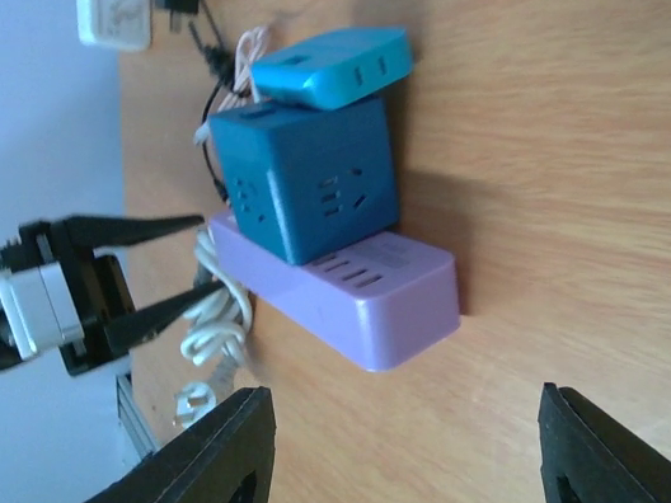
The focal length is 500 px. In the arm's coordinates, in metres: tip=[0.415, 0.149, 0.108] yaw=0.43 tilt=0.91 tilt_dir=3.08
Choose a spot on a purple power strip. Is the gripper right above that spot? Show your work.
Purple power strip: at (376, 297)
Going straight down, the gripper lands at: (634, 330)
Offset right in the image ≈ -0.070 m
Offset up in the image ≈ 0.007 m
Image right, in the arm's axes = (cos(yaw), sin(yaw)) = (cos(0.43), sin(0.43)) = (0.909, 0.417)
Image up, in the arm's axes = (-sin(yaw), cos(yaw)) = (-0.417, 0.909)
Move = offset right × image right + offset up × image up = -0.070 × (0.909, 0.417) + 0.007 × (-0.417, 0.909) = (-0.067, -0.023) m
New position = tip + move = (0.415, 0.149) + (-0.067, -0.023) = (0.348, 0.126) m
Length of the move = √((-0.067)² + (-0.023)²) = 0.071 m
Lined up (within 0.02 m)? 0.071 ≥ 0.02, so no
